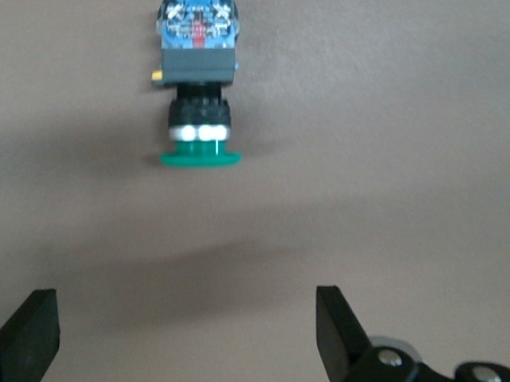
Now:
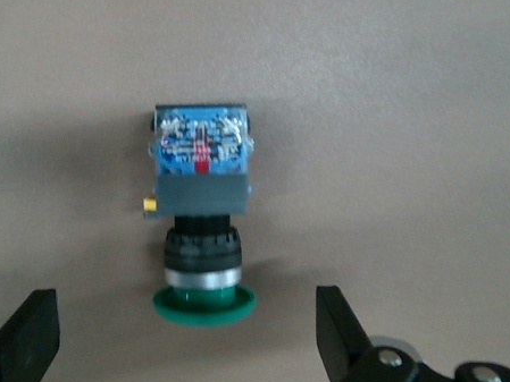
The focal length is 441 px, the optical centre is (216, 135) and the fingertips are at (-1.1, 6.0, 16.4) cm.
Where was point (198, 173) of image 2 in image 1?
[195, 47]
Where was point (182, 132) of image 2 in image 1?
[183, 14]
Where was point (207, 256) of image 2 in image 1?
[202, 114]
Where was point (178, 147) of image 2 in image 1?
[180, 27]
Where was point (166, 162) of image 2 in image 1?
[170, 39]
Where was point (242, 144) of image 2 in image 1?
[231, 25]
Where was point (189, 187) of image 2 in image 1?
[188, 57]
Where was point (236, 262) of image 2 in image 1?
[226, 121]
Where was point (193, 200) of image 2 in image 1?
[191, 67]
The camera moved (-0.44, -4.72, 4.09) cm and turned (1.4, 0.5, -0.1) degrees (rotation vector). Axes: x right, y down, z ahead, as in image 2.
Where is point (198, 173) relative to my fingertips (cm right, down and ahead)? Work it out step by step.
Match in image 1: (195, 47)
Lens distortion: small
With the camera's turn undone = (195, 47) rotated by (-1.4, -0.5, 0.1) degrees = (191, 58)
Parallax in y = 58 - 173 = -115 px
Pixels from centre = 58 - 135 = -77 px
Depth = (focal length × move down - pixels from centre × move ahead) / parallax = (441 × (-4.72) - (-77) × 4.09) / (-115) = (-2081.52 - (-314.93)) / (-115) = -1766.59 / (-115) = 15.4 cm
Right of the camera = (x - centre x) × depth / focal length = (198 - 216) × 15.4 / 441 = -0.6 cm
Down from the camera = (y - centre y) × depth / focal length = (173 - 135) × 15.4 / 441 = 1.3 cm
From the fingertips = (right, down, depth) - fingertips = (-0.6, 1.3, 15.4) - (-1.1, 6.0, 16.4) = (0.5, -4.7, -1.0) cm
Would the fingertips close on that exact spot? no
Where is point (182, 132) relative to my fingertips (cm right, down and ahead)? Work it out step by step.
Match in image 1: (183, 14)
Lens distortion: small
With the camera's turn undone = (183, 14) rotated by (-1.4, -0.5, 0.1) degrees = (180, 25)
Parallax in y = 25 - 132 = -107 px
Pixels from centre = 25 - 135 = -110 px
Depth = (focal length × move down - pixels from centre × move ahead) / parallax = (441 × (-4.72) - (-110) × 4.09) / (-107) = (-2081.52 - (-449.9)) / (-107) = -1631.62 / (-107) = 15.2 cm
Right of the camera = (x - centre x) × depth / focal length = (182 - 216) × 15.2 / 441 = -1.2 cm
Down from the camera = (y - centre y) × depth / focal length = (132 - 135) × 15.2 / 441 = -0.1 cm
From the fingertips = (right, down, depth) - fingertips = (-1.2, -0.1, 15.2) - (-1.1, 6.0, 16.4) = (-0.1, -6.1, -1.2) cm
Would the fingertips close on that exact spot? no
